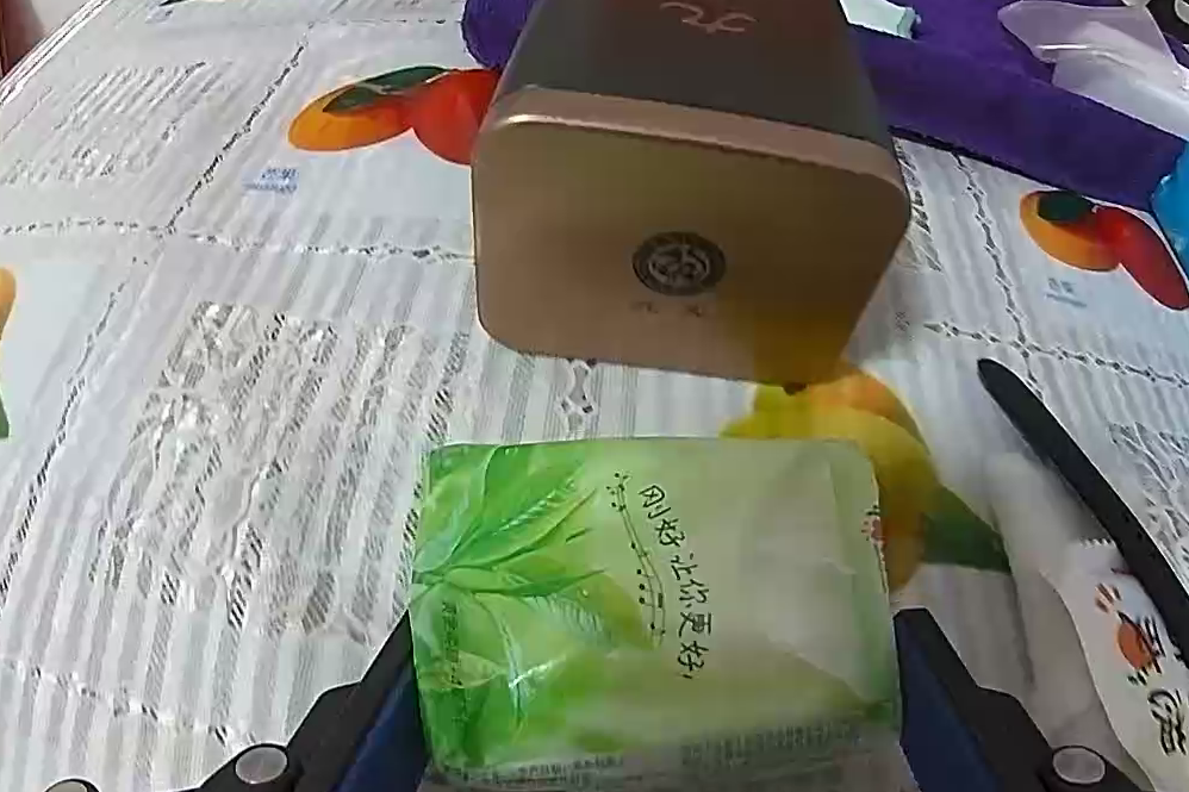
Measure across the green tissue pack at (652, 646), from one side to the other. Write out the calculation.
Actual span ≈ 5.3 cm
Opposite edges: (645, 438), (658, 784)
Span in pixels = √((658 − 645)² + (784 − 438)²) = 346 px
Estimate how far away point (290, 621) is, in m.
0.12
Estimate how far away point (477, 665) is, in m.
0.10
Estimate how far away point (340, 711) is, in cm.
8.4
